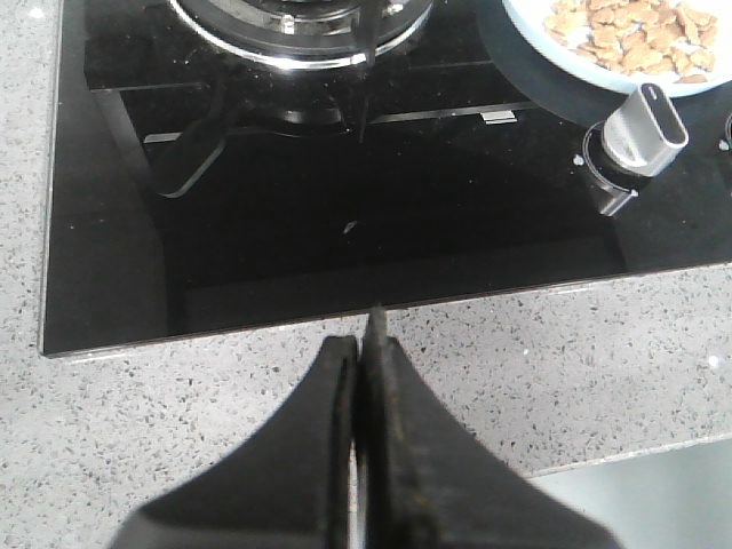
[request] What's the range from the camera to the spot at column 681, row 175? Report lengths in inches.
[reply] approximately 13.0 inches
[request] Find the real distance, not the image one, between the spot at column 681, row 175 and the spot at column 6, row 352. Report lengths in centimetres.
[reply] approximately 36.4 centimetres
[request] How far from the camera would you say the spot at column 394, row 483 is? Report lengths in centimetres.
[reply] approximately 7.0 centimetres
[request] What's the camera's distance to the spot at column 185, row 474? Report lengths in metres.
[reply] approximately 0.238 metres
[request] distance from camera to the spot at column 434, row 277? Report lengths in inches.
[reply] approximately 11.3 inches
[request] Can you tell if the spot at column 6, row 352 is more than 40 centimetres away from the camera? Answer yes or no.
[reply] no
